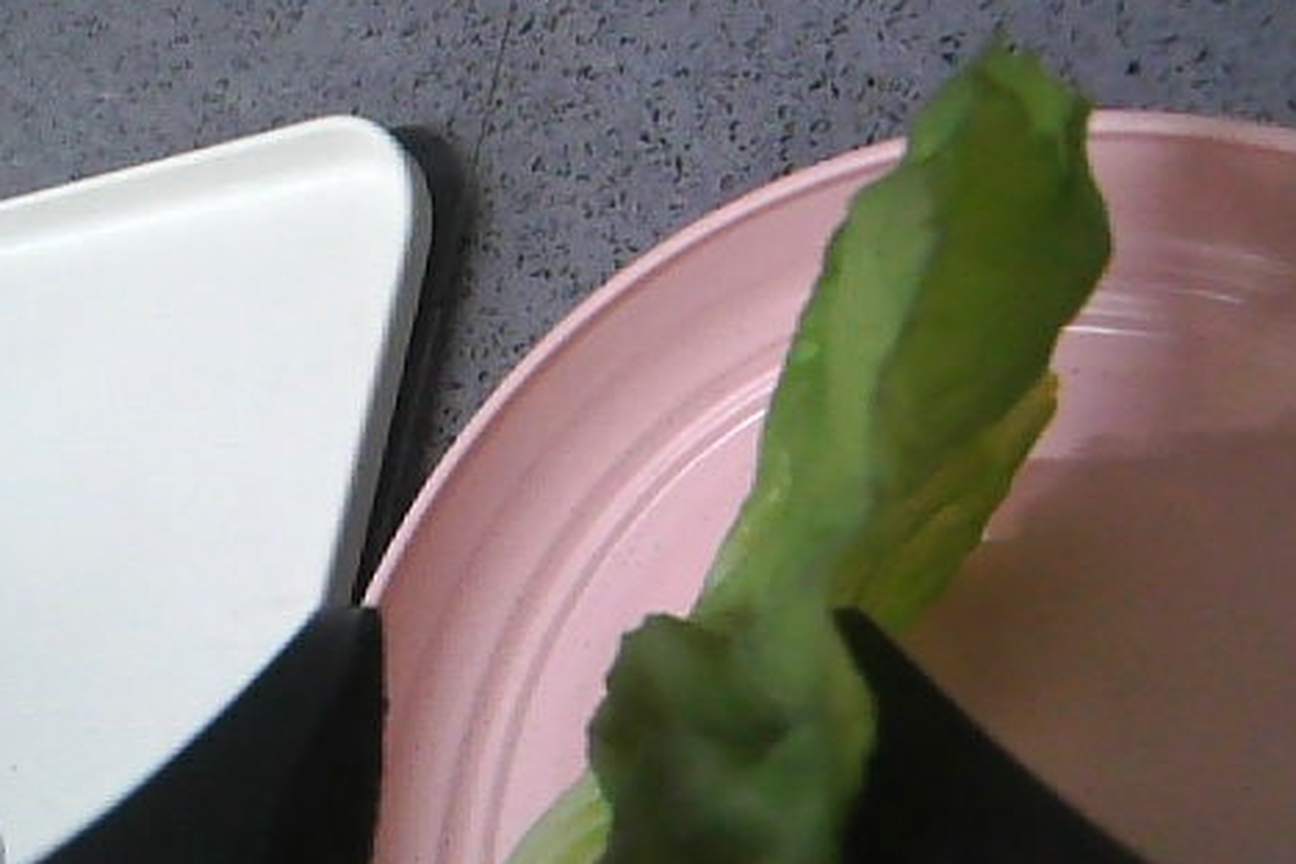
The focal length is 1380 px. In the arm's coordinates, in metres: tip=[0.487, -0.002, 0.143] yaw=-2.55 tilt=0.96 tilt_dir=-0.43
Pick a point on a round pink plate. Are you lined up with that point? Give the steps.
Round pink plate: at (1211, 618)
Where the gripper would land if lowered straight down: (592, 714)
Offset right in the image ~ 0.036 m
Offset up in the image ~ 0.020 m
Image right, in the arm's axes = (cos(yaw), sin(yaw)) = (cos(-2.55), sin(-2.55)) = (-0.830, -0.558)
Image up, in the arm's axes = (-sin(yaw), cos(yaw)) = (0.558, -0.830)
Move = offset right * image right + offset up * image up = 0.036 * (-0.830, -0.558) + 0.020 * (0.558, -0.830) = (-0.019, -0.037) m
New position = tip + move = (0.487, -0.002) + (-0.019, -0.037) = (0.468, -0.039) m
Distance to move = sqrt((-0.019)**2 + (-0.037)**2) = 0.042 m
Lined up (within 0.02 m)? 0.042 >= 0.02, so no
